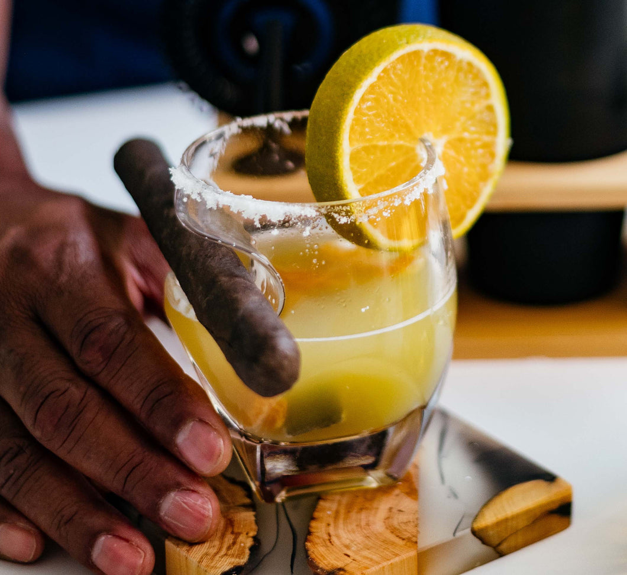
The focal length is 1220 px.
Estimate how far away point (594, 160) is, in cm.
49.9
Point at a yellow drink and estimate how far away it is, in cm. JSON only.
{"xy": [338, 340], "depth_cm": 34.5}
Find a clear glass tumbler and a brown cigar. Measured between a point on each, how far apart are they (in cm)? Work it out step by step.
Clear glass tumbler: pixel (326, 303), depth ≈ 34.8 cm
Brown cigar: pixel (211, 278), depth ≈ 31.8 cm
Offset in the image plane ≈ 3.1 cm
Depth offset = 34.8 - 31.8 = 3.0 cm
Total distance = √(offset in the image plane² + depth offset²) = √(3.1² + 3.0²) = 4.3 cm
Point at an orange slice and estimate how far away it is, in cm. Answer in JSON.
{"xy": [404, 115], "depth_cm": 37.7}
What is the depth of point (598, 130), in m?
0.487
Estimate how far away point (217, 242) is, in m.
0.338
